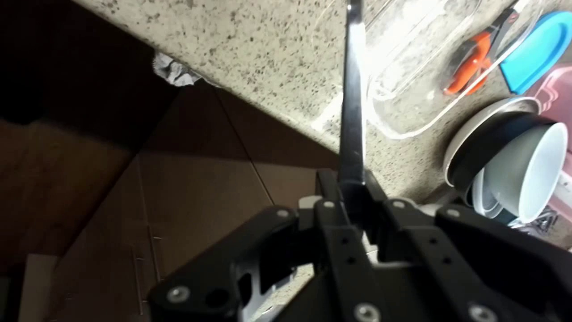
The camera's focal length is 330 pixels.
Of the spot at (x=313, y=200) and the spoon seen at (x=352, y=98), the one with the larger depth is the spoon seen at (x=352, y=98).
